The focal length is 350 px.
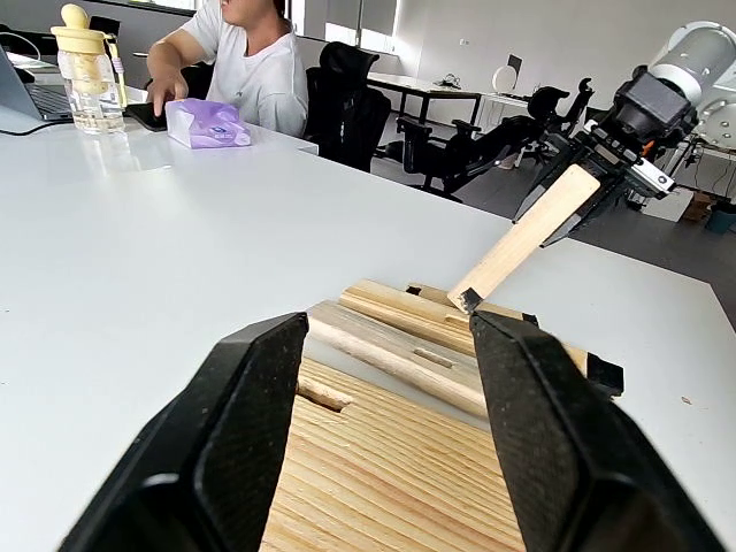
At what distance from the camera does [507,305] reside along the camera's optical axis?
1.232 feet

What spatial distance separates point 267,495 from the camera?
7.1 cm

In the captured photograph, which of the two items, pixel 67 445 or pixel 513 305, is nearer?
pixel 67 445

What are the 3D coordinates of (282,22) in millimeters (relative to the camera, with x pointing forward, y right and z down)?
(908, -250, -718)

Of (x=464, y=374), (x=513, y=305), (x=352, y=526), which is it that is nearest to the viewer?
(x=352, y=526)

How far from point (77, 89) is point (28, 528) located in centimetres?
69.4

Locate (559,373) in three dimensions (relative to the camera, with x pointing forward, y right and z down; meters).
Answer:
(0.064, 0.033, 0.014)

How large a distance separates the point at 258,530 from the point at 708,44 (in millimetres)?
390

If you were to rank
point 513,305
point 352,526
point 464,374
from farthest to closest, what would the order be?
1. point 513,305
2. point 464,374
3. point 352,526

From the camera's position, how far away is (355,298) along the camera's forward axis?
0.318 meters

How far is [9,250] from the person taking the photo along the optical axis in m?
0.328

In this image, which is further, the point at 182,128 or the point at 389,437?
the point at 182,128

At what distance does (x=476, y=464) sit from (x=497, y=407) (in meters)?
0.137

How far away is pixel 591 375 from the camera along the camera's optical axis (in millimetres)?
285

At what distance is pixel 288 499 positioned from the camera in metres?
0.167

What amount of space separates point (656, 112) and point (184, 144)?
70.8 cm

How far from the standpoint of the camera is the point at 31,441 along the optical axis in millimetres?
193

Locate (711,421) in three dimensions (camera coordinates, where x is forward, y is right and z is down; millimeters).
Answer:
(282, 272, 101)

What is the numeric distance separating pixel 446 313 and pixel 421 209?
0.974 ft

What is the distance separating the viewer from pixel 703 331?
39.5 cm

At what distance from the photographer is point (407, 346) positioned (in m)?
0.266

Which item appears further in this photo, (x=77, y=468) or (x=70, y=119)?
(x=70, y=119)
